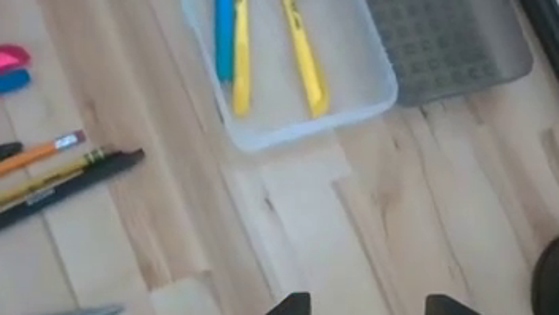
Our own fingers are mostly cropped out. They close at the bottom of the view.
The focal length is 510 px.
Prompt: Give the fingertip-relative position of the box located at (281, 32), gripper frame. Give it in cm.
Response: left: 4.4 centimetres, up: 5.6 centimetres, forward: 34.6 centimetres

